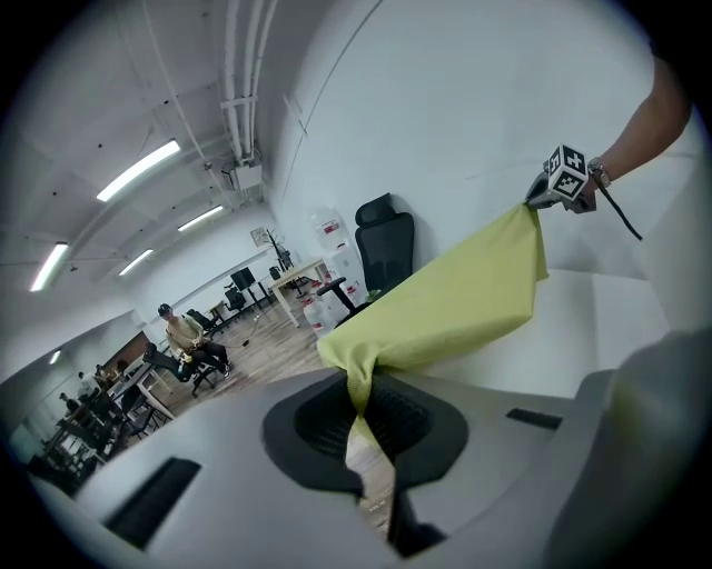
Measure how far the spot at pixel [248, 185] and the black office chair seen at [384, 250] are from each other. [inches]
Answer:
About 146.0 in
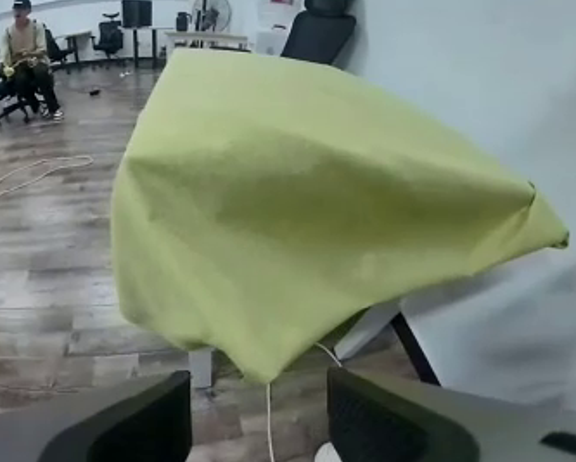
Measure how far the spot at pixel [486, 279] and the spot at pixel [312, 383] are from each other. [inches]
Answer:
About 24.7 in
